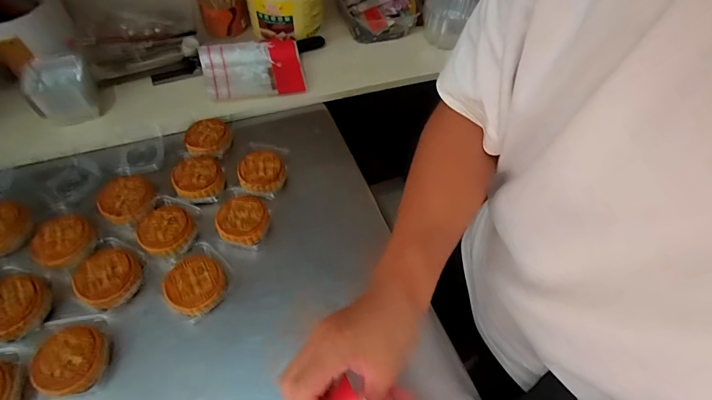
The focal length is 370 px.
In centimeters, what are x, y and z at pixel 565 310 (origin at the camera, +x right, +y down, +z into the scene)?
(15.2, 8.0, 26.5)

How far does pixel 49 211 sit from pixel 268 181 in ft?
0.941

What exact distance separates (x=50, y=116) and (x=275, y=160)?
1.131ft

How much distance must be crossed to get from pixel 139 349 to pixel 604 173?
1.551 ft

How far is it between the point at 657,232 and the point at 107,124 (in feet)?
2.241

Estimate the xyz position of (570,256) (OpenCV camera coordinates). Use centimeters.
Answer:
(15.3, 4.0, 26.2)

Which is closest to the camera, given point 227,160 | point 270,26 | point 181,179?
point 181,179

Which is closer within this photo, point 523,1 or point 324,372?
point 523,1

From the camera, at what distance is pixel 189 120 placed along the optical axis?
23.81 inches

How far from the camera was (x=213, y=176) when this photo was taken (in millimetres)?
525

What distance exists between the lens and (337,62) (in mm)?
707

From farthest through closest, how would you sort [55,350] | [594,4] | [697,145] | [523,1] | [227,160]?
[227,160]
[55,350]
[523,1]
[594,4]
[697,145]

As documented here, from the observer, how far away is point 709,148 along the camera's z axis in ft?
0.524

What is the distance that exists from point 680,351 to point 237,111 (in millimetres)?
615

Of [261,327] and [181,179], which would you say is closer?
[261,327]

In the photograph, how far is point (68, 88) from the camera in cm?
56.1

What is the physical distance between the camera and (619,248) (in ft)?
0.714

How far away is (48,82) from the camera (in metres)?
0.554

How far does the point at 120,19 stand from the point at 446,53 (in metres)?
0.605

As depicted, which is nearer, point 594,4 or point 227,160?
point 594,4

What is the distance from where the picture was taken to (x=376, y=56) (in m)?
0.730

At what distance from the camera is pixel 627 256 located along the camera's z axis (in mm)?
214

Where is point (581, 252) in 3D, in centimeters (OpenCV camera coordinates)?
(15.3, 3.6, 24.8)
